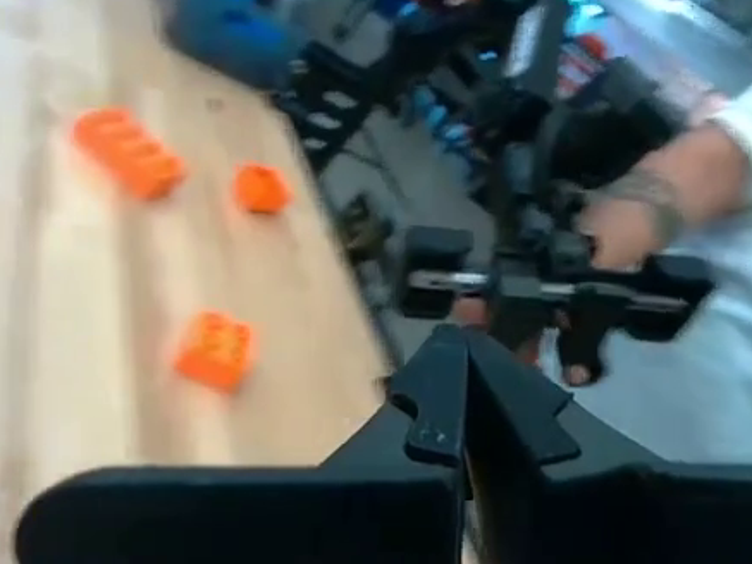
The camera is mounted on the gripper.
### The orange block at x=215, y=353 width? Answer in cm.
3.5cm

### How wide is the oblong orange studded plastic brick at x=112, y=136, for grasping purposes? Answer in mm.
38mm

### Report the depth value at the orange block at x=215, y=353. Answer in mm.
289mm

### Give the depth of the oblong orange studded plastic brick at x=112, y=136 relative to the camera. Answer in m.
0.361m

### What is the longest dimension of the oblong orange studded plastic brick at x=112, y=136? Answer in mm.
70mm

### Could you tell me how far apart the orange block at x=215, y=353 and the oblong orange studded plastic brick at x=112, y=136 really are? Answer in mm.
175mm

